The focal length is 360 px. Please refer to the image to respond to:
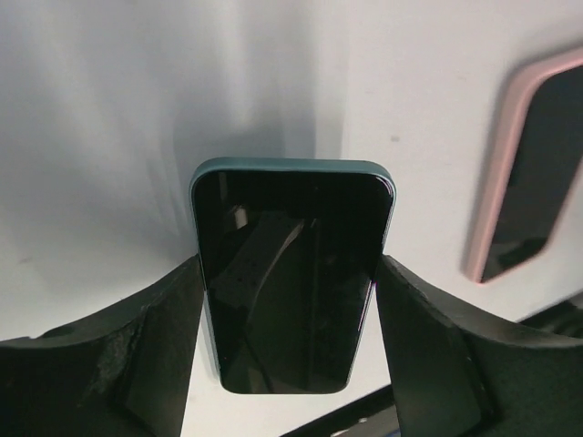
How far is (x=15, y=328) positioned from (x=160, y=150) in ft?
0.281

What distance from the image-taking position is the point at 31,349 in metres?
0.050

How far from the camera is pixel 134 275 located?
0.139m

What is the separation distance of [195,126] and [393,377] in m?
0.109

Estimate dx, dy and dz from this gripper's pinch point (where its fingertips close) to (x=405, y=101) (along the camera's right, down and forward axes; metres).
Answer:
(0.049, -0.069, 0.001)

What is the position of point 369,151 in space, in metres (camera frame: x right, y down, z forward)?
(0.033, -0.031, 0.157)

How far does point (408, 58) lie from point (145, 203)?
11.5 cm

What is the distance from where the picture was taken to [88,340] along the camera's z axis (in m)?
0.066

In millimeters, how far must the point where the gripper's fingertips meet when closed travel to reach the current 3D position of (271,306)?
21

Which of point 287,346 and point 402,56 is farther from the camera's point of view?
point 287,346

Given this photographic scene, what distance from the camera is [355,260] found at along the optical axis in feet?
0.458

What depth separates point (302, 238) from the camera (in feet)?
0.432

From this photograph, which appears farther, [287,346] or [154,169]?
[287,346]

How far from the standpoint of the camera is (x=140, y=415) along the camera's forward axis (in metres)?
0.084

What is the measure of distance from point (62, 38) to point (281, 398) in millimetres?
228

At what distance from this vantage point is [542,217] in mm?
235

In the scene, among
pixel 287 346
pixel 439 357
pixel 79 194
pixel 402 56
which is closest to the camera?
pixel 439 357

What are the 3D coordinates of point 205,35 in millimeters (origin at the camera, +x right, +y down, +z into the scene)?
(-27, -56, 105)

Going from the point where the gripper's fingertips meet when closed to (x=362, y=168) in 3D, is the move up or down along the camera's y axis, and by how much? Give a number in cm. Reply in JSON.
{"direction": "up", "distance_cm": 3.5}

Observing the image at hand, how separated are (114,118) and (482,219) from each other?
0.203 m

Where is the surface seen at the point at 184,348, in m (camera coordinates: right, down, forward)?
(-0.036, 0.042, 0.116)

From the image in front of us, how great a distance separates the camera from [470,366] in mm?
69

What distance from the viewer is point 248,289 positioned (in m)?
0.145

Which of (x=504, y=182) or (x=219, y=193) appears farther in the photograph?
(x=504, y=182)

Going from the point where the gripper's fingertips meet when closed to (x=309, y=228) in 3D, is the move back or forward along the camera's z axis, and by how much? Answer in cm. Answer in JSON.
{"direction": "back", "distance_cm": 2.0}

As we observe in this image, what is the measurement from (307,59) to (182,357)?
108mm

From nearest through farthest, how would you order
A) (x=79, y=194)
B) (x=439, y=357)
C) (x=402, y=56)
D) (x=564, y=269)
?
(x=439, y=357) → (x=79, y=194) → (x=402, y=56) → (x=564, y=269)
